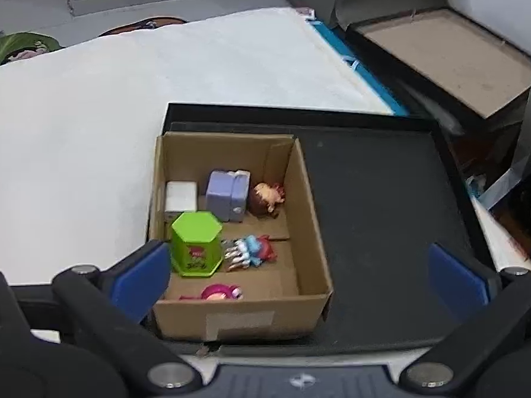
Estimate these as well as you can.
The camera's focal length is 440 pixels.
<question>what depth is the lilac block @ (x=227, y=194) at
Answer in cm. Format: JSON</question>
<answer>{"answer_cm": 47.9}</answer>
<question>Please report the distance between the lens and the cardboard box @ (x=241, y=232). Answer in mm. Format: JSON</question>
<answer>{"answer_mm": 493}</answer>
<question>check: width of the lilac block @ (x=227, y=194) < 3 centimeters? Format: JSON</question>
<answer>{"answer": false}</answer>
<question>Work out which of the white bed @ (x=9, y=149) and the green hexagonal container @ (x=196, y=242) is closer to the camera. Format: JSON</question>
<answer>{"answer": "green hexagonal container"}</answer>
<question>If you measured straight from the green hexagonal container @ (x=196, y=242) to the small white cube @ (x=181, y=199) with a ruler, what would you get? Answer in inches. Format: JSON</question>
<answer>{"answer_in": 3.4}</answer>
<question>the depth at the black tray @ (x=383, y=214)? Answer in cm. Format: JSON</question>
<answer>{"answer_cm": 56.7}</answer>
